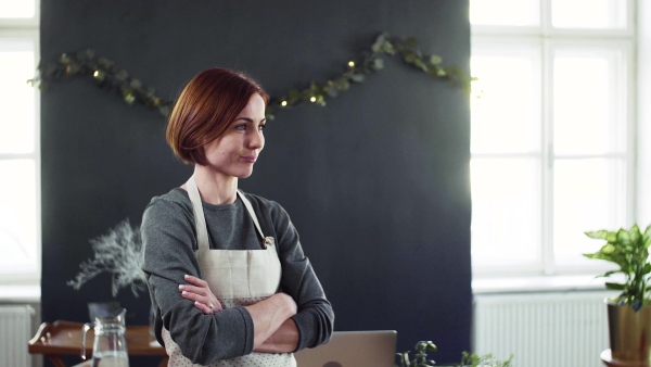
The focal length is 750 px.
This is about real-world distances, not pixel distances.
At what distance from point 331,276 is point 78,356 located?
1.46 meters

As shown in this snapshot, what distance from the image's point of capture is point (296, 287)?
1925 mm

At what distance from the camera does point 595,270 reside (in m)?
5.04

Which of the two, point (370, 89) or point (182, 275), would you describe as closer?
point (182, 275)

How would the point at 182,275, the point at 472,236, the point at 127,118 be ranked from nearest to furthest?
1. the point at 182,275
2. the point at 127,118
3. the point at 472,236

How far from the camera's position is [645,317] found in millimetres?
2488

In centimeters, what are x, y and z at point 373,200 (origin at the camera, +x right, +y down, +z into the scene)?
(28, 10, 435)

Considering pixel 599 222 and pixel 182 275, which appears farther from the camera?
pixel 599 222

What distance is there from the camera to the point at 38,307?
4.24 metres

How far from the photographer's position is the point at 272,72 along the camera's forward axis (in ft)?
13.9

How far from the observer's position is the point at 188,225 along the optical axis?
5.72 ft

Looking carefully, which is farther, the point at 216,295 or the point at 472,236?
the point at 472,236

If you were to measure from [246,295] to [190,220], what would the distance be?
0.23 metres

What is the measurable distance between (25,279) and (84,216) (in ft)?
2.43

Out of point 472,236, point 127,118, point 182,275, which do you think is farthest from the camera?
point 472,236

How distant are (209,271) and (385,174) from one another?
2.69m

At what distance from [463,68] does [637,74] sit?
1.39 meters

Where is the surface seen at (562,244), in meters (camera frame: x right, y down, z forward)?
(1.59, 0.41, 5.05)

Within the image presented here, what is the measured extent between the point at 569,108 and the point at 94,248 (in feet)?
10.3

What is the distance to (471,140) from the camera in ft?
15.8

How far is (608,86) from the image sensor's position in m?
5.09

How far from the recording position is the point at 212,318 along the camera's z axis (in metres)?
1.66

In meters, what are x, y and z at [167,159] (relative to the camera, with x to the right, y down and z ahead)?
(-0.87, -0.13, 4.16)
